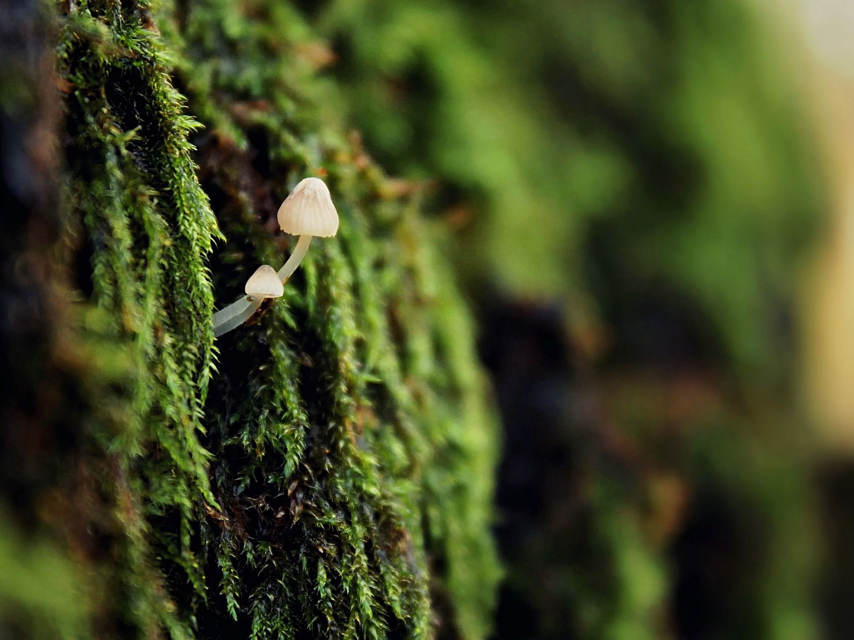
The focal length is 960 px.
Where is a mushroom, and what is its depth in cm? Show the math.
Location: (296, 222)
Edge pixels: (218, 336), (325, 185)
Size in the image = sqrt((325 - 218)**2 + (336 - 185)**2) = 185 px
True size ~ 1.8 cm
Depth = focal length * true size / size in the image = 960 * 1.8 / 185 = 9.3 cm
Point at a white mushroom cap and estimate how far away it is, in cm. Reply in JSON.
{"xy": [309, 210], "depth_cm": 9.3}
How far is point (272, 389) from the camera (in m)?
0.09
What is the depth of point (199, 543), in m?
0.09
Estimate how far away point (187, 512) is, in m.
0.09
